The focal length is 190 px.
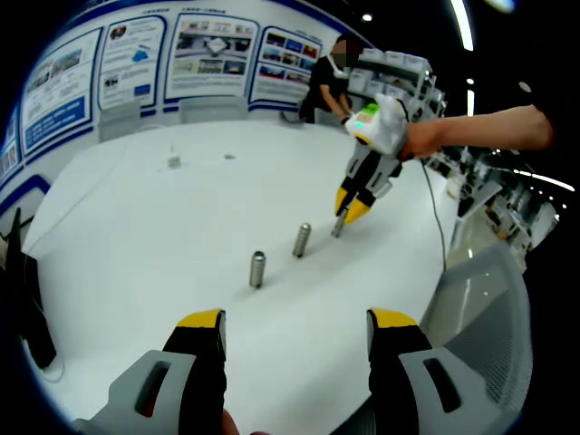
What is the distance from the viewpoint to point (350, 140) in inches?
44.92

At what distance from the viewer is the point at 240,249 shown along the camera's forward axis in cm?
27.2

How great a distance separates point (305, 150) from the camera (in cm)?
71.6

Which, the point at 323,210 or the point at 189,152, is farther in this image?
the point at 189,152

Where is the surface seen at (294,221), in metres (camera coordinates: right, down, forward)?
(0.001, -0.001, 0.349)

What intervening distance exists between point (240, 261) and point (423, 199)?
70.4cm

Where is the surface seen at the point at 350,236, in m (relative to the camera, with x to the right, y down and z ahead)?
(0.106, 0.028, 0.348)

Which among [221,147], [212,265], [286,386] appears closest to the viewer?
[286,386]

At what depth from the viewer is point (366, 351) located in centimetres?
18.0

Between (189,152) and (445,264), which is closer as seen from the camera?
(445,264)

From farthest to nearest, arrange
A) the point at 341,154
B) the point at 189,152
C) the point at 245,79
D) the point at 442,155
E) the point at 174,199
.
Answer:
1. the point at 442,155
2. the point at 245,79
3. the point at 341,154
4. the point at 189,152
5. the point at 174,199

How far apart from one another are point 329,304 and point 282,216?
18.5 cm

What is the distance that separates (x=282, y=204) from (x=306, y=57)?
268.3cm

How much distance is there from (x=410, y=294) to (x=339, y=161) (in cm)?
55.9

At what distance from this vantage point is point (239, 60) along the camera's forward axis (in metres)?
1.515

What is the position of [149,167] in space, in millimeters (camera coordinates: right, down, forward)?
(-397, -151, 405)

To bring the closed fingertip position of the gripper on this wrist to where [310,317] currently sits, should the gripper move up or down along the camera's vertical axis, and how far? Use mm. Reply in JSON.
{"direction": "down", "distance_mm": 56}

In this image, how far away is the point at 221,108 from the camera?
36.28 inches

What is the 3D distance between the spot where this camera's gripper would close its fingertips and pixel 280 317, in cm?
10.4

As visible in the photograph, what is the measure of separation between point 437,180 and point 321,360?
1.351m

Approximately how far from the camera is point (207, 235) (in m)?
0.278

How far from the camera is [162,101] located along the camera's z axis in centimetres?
132.4

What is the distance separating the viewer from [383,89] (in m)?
1.897

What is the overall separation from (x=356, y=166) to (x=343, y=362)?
0.278 meters

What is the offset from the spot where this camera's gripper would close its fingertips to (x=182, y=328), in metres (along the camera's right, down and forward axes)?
(-0.056, -0.008, -0.045)

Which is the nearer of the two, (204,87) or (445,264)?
(445,264)

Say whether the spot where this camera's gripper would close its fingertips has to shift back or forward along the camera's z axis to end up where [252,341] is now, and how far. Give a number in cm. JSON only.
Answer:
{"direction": "forward", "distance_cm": 5.9}
